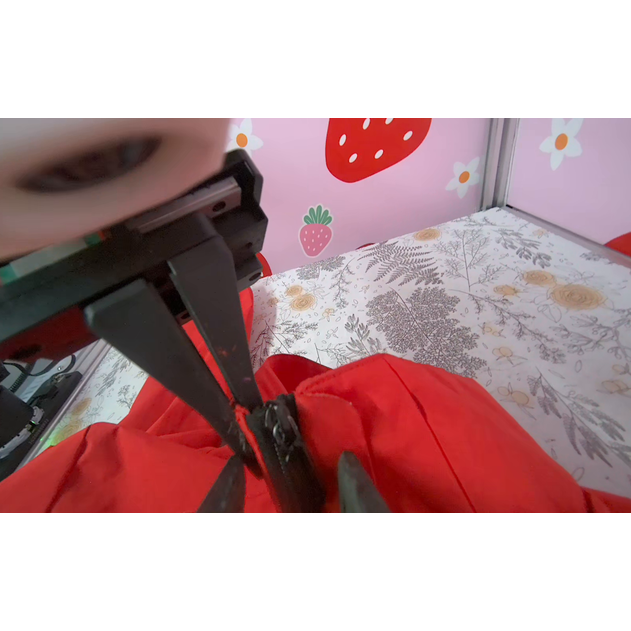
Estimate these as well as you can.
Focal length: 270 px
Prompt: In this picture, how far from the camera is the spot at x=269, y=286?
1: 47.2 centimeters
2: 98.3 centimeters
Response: 1

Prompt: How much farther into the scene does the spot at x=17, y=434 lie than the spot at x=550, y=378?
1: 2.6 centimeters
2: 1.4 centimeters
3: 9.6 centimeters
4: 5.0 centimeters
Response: 4

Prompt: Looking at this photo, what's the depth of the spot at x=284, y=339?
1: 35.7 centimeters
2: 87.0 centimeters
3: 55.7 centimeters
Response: 1

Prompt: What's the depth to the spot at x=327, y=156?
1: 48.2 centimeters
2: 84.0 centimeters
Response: 1

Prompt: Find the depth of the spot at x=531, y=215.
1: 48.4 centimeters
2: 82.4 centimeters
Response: 1

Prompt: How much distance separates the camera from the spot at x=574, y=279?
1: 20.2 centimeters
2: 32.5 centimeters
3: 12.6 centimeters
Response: 2

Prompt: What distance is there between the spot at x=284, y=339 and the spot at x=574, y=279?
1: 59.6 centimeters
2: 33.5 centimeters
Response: 2

